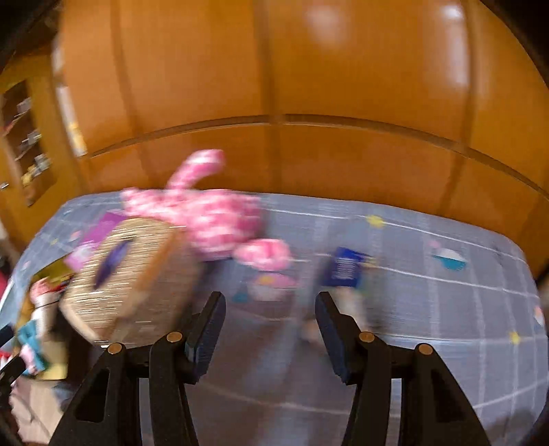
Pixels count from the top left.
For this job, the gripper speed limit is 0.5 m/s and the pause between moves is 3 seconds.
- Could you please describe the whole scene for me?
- The view is blurry and shows a grey surface with several objects on it, including something soft-looking and pink and a large, curved beige object on the left. Orange-brown panels stand behind it, and more items are gathered at the lower left. Dark gripper fingers with small orange dots reach in from the bottom edge.
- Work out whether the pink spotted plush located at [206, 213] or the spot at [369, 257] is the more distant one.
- the spot at [369, 257]
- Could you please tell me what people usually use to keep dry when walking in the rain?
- An umbrella or a raincoat
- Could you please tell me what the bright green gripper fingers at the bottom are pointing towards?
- The gripper fingers at the bottom are dark with small orange dots, not bright green.
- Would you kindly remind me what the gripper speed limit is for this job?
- The gripper speed limit is 0.5 m/s.
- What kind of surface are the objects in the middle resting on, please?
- A grey, flat surface
